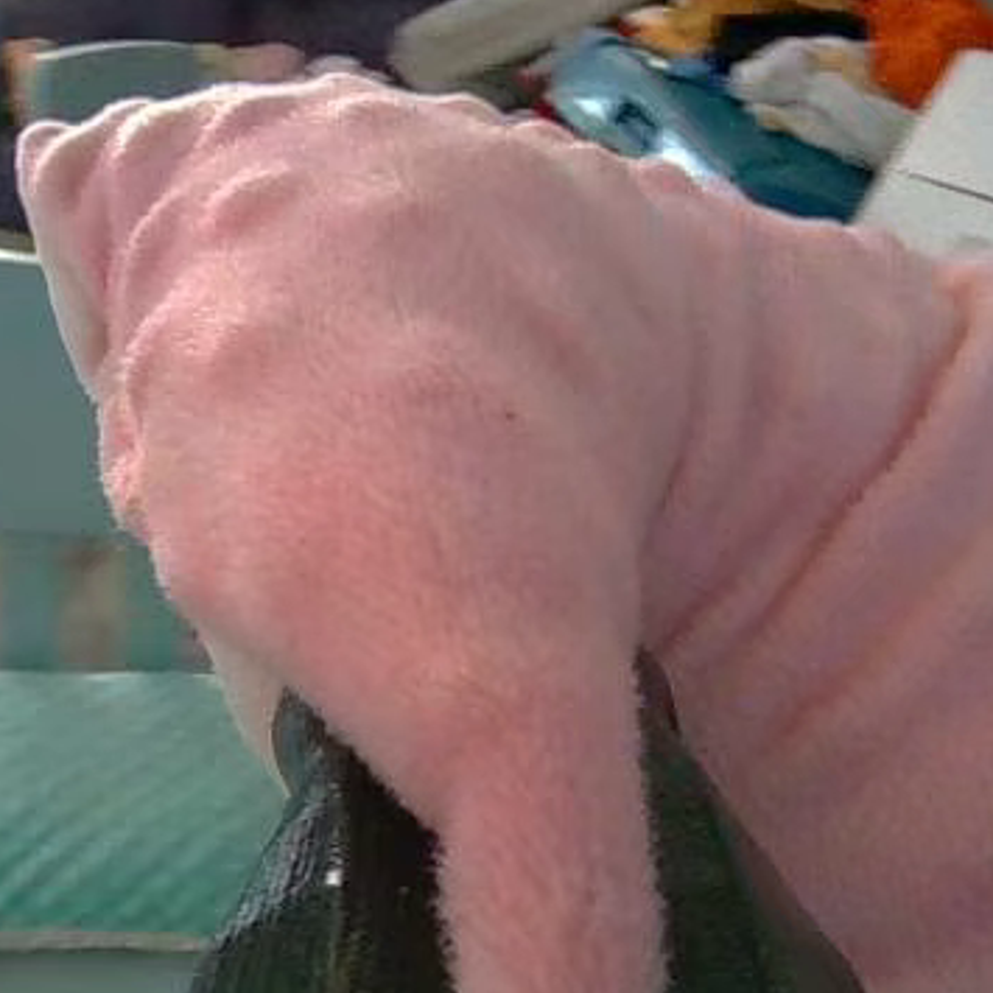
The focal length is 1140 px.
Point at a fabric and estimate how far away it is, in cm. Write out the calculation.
Location: (806, 88)
Endpoints: (805, 137), (844, 41)
Apparent size = √((844 − 805)² + (137 − 41)²) = 104 px
Physical size ≈ 9.5 cm
Depth = focal length × physical size ÷ apparent size = 1140 × 9.5 ÷ 104 = 104.1 cm
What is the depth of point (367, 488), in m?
0.068
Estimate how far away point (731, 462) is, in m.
0.108
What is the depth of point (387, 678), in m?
0.063
